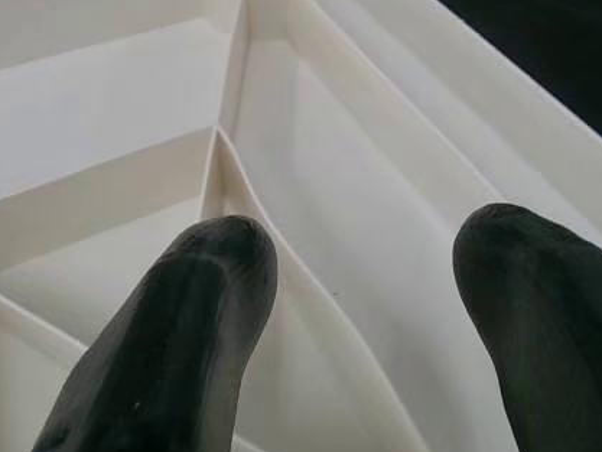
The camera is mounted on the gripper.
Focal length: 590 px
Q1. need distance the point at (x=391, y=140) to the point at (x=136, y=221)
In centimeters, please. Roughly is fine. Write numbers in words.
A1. eight centimetres

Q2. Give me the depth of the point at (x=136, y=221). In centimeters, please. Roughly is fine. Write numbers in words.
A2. seventeen centimetres

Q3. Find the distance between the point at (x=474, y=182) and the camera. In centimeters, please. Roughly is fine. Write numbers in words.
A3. sixteen centimetres

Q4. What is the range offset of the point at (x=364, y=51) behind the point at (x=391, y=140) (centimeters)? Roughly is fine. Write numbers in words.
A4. four centimetres

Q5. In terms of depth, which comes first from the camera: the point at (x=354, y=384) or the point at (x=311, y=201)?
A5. the point at (x=354, y=384)

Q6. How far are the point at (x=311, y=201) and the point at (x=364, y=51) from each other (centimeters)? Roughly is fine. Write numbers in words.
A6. eight centimetres

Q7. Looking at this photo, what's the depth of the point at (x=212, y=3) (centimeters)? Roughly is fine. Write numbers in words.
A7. twenty-two centimetres

